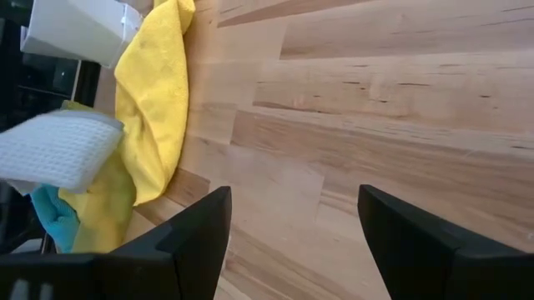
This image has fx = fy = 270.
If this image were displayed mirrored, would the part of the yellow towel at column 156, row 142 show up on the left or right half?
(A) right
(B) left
A
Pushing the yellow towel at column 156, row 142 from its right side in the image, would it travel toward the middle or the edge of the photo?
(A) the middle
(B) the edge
B
